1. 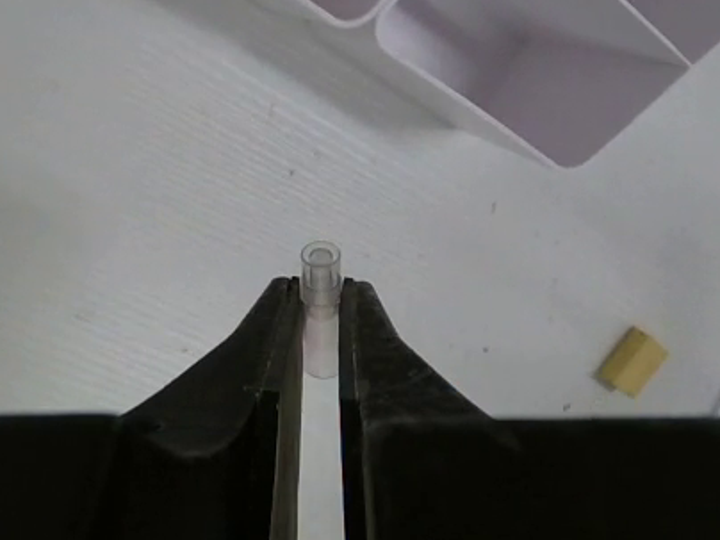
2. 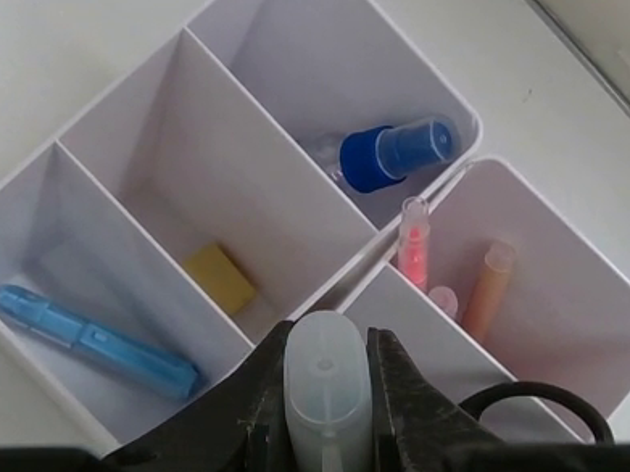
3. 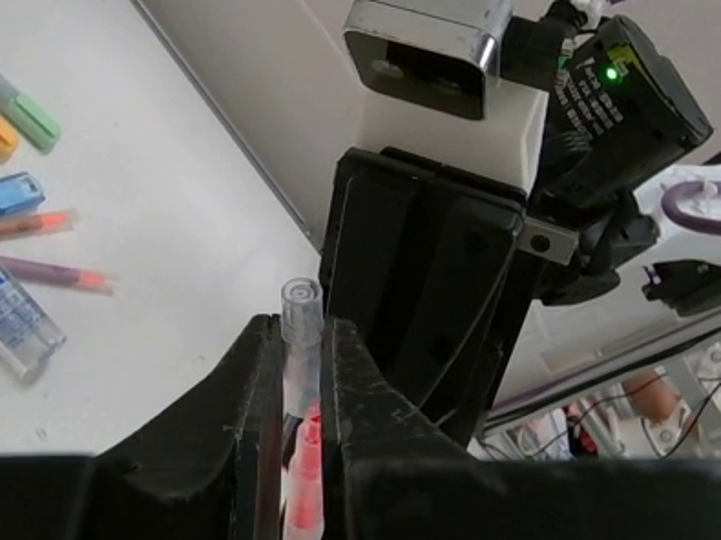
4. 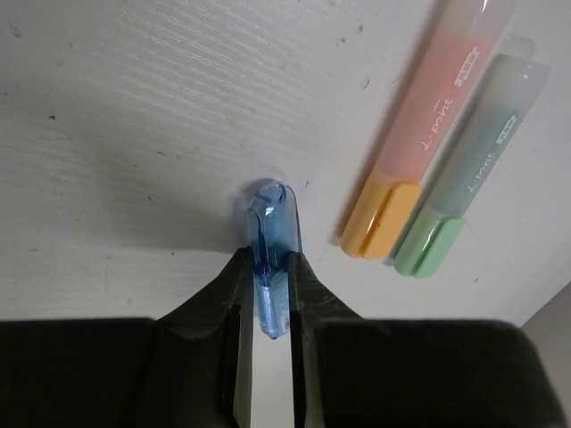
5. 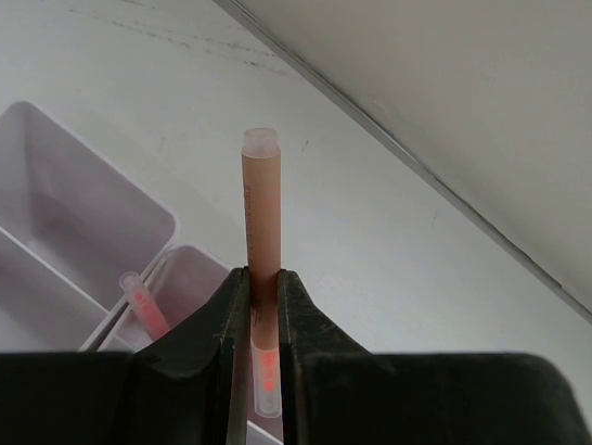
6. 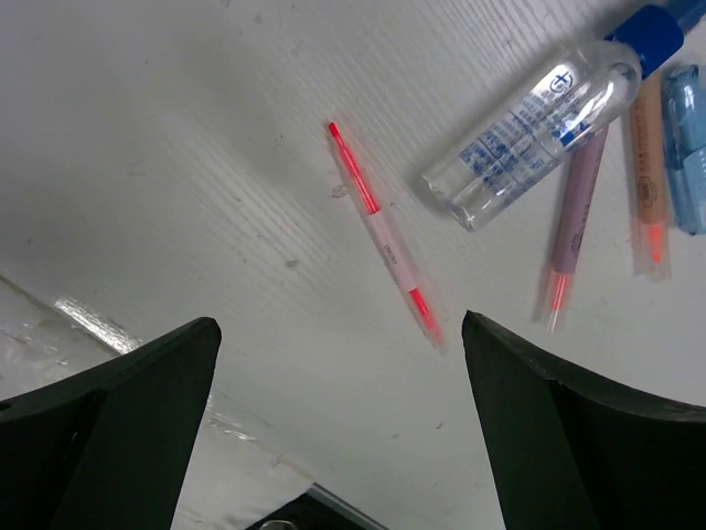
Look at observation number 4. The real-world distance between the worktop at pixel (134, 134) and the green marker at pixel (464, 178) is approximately 14.0cm.
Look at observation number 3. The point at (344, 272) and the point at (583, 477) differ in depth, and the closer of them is the point at (583, 477).
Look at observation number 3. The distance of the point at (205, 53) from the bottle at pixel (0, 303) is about 52.3cm.
